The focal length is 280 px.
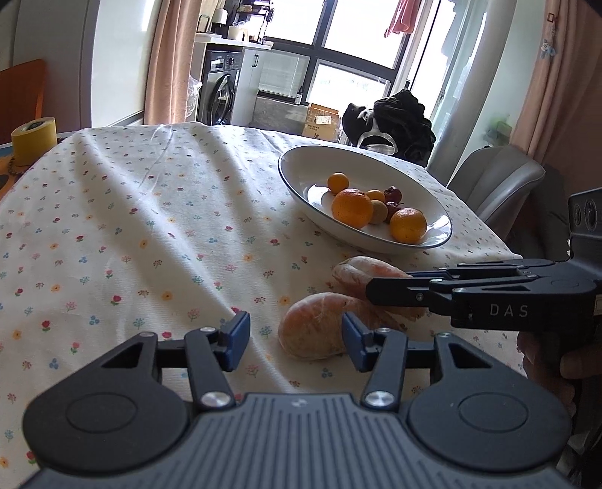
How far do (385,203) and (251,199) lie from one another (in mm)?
152

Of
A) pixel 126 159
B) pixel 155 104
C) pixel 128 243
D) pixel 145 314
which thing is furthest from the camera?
pixel 155 104

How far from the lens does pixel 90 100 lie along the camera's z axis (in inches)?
23.22

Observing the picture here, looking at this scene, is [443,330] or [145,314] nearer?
[145,314]

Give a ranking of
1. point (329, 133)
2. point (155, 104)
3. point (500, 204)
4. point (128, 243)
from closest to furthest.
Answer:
point (128, 243) < point (500, 204) < point (155, 104) < point (329, 133)

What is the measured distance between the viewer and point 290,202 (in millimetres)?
301

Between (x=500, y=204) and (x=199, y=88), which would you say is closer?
(x=500, y=204)

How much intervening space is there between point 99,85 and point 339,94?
240.6cm

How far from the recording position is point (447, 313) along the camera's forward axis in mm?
131

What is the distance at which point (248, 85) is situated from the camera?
2088mm

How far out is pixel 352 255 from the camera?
0.252 meters

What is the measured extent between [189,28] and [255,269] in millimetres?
1199

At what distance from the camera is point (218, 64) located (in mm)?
1339

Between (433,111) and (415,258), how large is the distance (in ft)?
4.914

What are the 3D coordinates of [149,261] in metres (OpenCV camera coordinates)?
(-0.106, 0.008, 0.181)

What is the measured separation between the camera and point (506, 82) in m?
0.858

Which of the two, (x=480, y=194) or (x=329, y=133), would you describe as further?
(x=329, y=133)

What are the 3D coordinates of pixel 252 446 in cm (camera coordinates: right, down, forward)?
(-0.9, 3.7, 4.3)

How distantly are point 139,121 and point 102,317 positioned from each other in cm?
107.8

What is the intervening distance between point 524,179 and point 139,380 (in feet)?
3.713

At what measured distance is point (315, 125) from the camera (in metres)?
2.300

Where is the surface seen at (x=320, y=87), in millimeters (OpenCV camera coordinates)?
(225, -1639, 2465)

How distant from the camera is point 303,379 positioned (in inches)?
6.04
